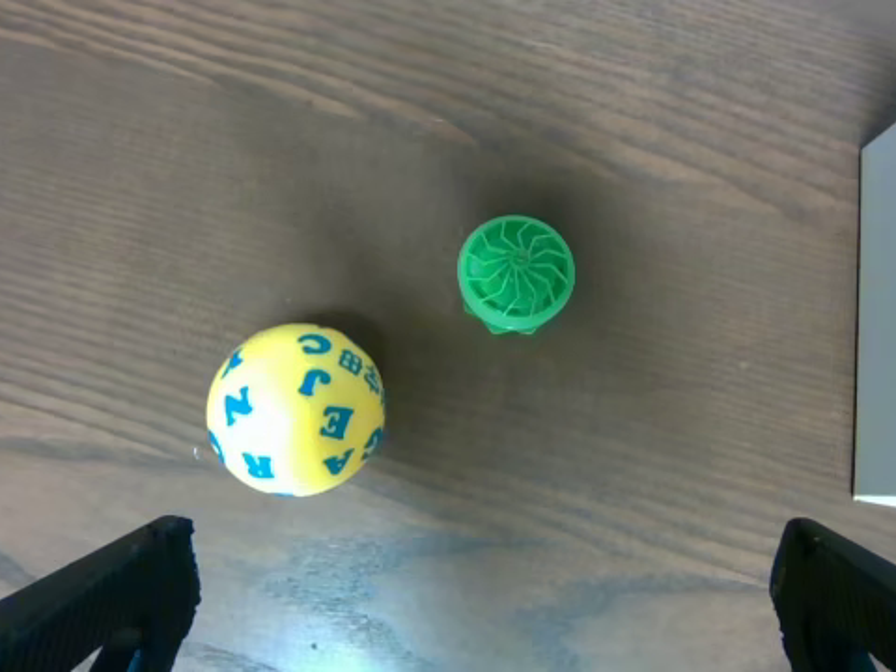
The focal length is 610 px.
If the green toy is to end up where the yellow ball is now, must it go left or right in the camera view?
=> left
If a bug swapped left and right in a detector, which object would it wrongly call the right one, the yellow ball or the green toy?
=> the yellow ball
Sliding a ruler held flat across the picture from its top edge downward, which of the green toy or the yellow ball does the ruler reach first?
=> the green toy
